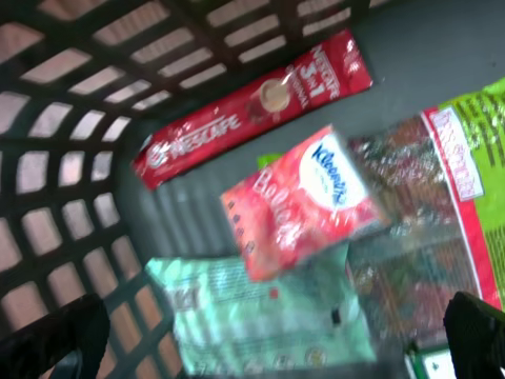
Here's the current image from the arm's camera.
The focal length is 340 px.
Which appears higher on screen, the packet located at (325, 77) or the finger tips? the packet located at (325, 77)
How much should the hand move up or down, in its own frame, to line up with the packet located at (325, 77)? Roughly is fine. 4 centimetres up
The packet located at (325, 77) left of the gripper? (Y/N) N
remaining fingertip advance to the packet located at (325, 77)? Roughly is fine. 13 centimetres
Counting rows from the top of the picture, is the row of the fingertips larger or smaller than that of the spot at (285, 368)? smaller
